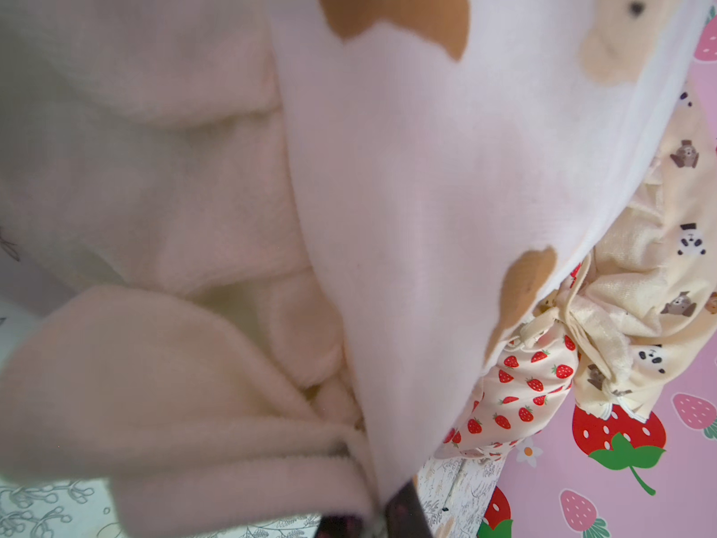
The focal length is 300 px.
From the camera, how far is the surface at (233, 84)?
[A] 2.7 in
[B] 4.3 in
=> A
Depth reading at the surface at (594, 277)?
[A] 5.5 in
[B] 11.5 in
=> B
Between the surface at (100, 91) and the surface at (529, 507), how far is it?
[A] 24.2 in
[B] 35.3 in
=> B
what is distance of the surface at (126, 81) to the camera
[A] 4.8 in
[B] 2.7 in
=> B
What's the depth of the surface at (100, 91) in this frame?
[A] 2.0 in
[B] 3.9 in
[C] 2.8 in
[D] 5.4 in
=> C
